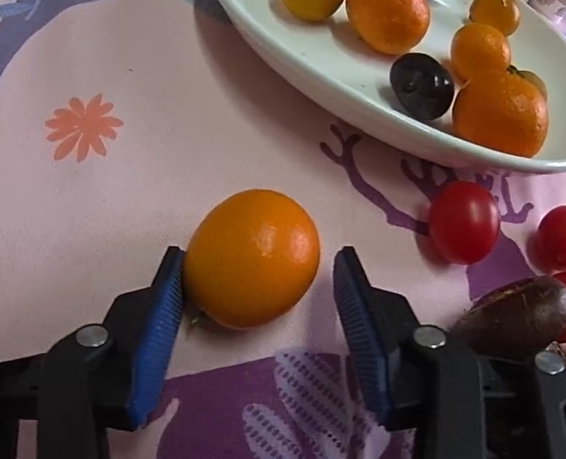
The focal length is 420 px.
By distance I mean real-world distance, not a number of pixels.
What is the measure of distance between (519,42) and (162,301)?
30.3cm

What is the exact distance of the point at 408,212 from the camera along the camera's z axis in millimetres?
161

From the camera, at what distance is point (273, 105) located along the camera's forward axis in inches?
6.77

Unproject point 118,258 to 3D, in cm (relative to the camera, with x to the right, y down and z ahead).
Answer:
(-5.2, 1.0, 12.5)

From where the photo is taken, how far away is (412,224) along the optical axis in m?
0.158

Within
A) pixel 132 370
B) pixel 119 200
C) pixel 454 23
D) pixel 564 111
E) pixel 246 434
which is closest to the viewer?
pixel 132 370

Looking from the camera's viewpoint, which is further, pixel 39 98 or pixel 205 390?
pixel 39 98

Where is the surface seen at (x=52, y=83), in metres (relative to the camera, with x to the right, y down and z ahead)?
(-0.101, -0.061, 0.152)

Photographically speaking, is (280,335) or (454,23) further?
(454,23)

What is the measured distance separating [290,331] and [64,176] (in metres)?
0.095

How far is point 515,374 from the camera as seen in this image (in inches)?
3.01

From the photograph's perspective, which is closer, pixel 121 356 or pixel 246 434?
pixel 121 356

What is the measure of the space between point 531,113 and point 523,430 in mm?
129

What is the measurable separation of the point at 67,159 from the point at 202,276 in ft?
0.244

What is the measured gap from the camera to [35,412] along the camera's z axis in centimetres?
6.6

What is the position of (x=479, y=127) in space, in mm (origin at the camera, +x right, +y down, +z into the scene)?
(80, -38, 151)

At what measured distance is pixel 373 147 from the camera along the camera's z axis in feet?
0.572

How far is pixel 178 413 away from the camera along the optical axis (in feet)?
0.354

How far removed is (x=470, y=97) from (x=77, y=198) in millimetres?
157

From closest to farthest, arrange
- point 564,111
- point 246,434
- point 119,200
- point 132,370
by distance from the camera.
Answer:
point 132,370, point 246,434, point 119,200, point 564,111

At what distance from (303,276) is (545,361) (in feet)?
0.219

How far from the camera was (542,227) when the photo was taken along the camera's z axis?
16.2cm

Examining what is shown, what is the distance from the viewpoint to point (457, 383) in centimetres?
7.0
